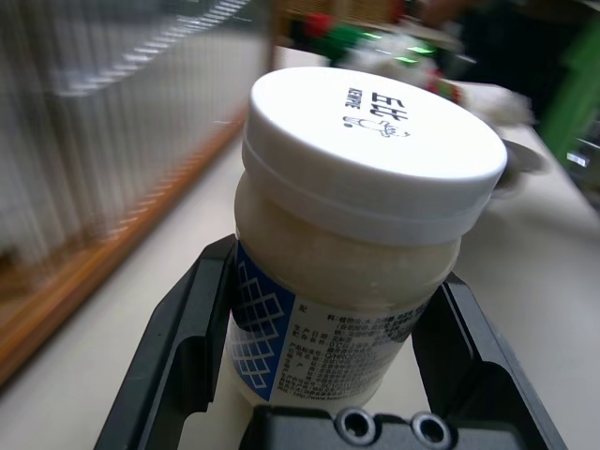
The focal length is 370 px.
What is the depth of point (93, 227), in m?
0.166
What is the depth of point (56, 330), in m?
0.145
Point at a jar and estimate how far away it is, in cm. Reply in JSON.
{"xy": [369, 175], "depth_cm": 5.7}
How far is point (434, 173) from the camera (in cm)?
5.9
